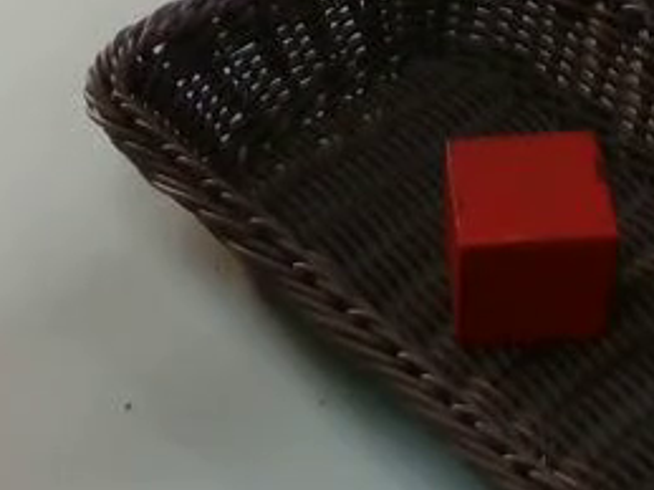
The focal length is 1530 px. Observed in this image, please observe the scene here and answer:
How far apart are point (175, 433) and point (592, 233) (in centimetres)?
15.1

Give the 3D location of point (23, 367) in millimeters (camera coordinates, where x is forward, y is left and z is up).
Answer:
(532, 104, -42)

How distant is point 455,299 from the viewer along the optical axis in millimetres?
501

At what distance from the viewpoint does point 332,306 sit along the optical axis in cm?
47.2

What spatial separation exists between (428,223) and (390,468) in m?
0.10

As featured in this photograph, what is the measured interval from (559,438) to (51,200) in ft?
0.73

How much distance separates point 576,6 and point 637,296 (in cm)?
12.3

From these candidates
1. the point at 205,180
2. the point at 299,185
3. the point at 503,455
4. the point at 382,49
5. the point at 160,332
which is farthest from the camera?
the point at 382,49

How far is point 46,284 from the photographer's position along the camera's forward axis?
1.841ft

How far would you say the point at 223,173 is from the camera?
57.9 centimetres

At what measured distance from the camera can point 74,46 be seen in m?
0.66

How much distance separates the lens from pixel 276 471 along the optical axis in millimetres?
494

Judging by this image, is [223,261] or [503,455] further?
[223,261]

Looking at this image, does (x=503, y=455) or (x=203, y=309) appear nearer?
(x=503, y=455)

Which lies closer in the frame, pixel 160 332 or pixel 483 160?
pixel 483 160

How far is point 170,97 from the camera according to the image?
1.866 ft

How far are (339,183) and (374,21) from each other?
77mm

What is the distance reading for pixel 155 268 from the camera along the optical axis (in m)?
0.56

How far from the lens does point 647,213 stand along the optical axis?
1.824 feet

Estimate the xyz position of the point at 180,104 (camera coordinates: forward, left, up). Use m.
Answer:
(0.572, 0.053, 0.051)

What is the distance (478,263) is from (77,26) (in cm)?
26.4

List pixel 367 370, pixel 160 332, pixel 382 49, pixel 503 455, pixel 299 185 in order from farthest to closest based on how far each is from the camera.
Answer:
pixel 382 49 → pixel 299 185 → pixel 160 332 → pixel 367 370 → pixel 503 455

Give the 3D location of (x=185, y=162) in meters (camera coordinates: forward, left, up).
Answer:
(0.509, 0.046, 0.027)
